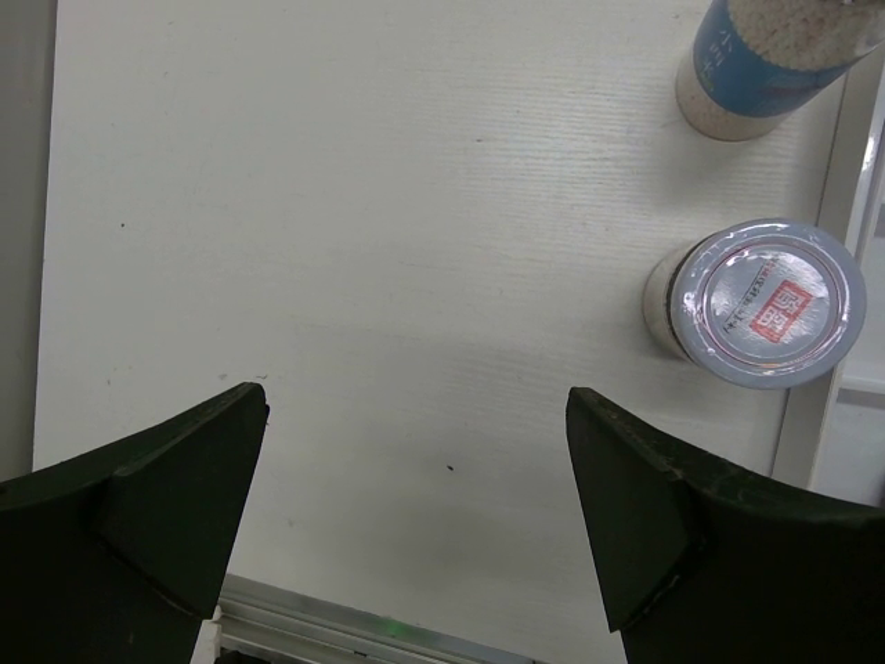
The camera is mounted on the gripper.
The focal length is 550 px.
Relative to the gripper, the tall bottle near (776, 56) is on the right.
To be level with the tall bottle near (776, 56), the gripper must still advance 4.3 inches.
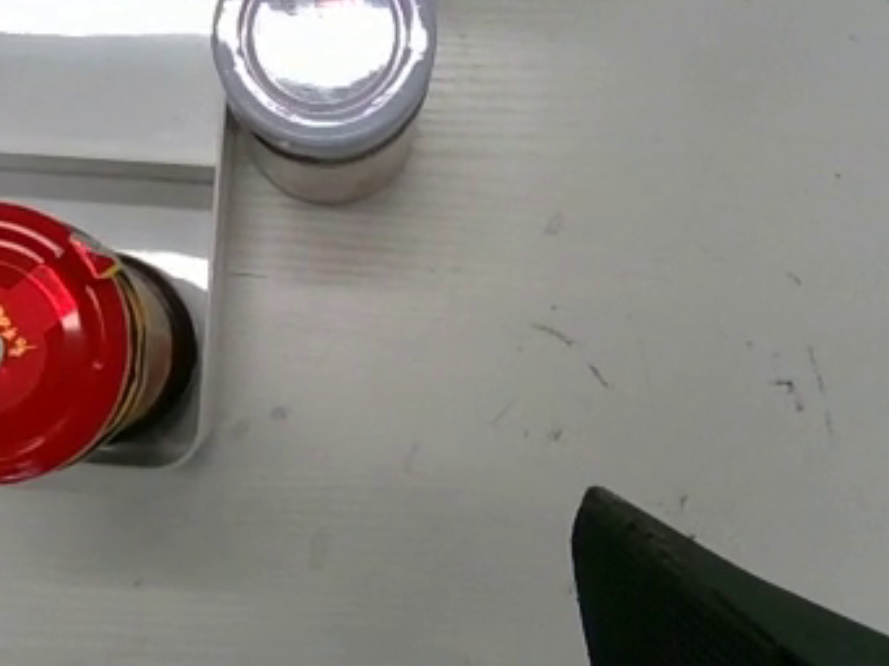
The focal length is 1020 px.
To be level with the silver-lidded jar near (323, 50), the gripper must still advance 6.4 inches.
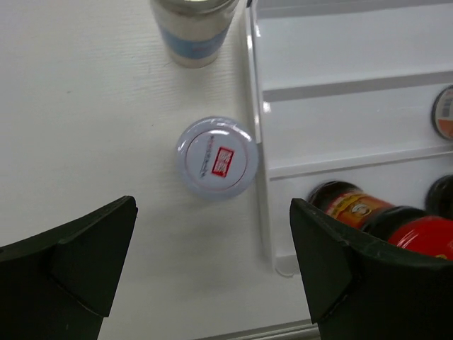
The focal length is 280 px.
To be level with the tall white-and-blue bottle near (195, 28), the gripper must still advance 3.5 inches.
